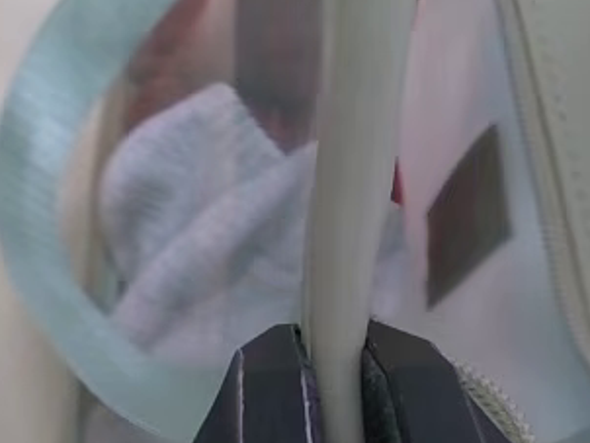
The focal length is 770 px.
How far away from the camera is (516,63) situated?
0.391ft

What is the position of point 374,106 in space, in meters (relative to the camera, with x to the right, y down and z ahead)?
(0.008, -0.012, 0.086)

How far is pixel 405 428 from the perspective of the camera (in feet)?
0.219

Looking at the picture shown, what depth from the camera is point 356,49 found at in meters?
0.087

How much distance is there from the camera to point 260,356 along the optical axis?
0.251 feet

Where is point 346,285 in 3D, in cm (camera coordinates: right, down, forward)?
(0.5, 0.7, 8.0)

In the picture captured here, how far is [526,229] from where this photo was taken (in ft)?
0.369

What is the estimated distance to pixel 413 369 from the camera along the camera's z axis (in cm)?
7.4

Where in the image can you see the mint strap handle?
[49, 252]

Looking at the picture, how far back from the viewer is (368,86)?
0.283ft

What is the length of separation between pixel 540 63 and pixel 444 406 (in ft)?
0.222

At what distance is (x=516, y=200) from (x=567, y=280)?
15 mm

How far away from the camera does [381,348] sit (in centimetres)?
7.7
